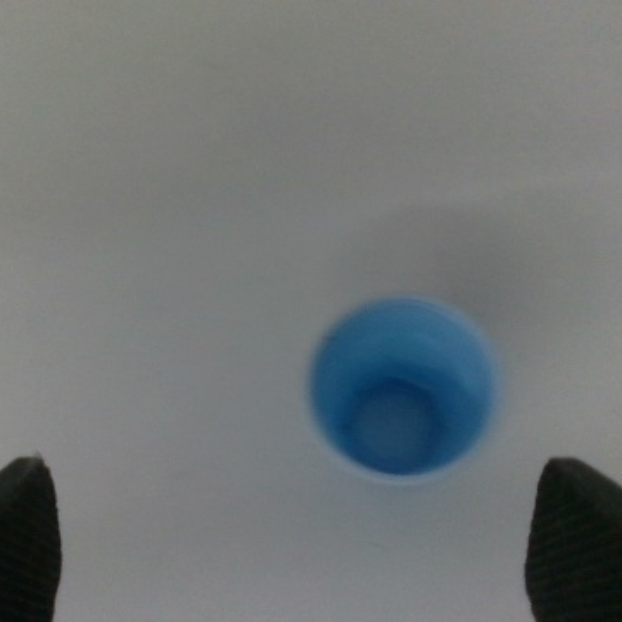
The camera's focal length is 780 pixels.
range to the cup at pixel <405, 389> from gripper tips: 24.3 cm
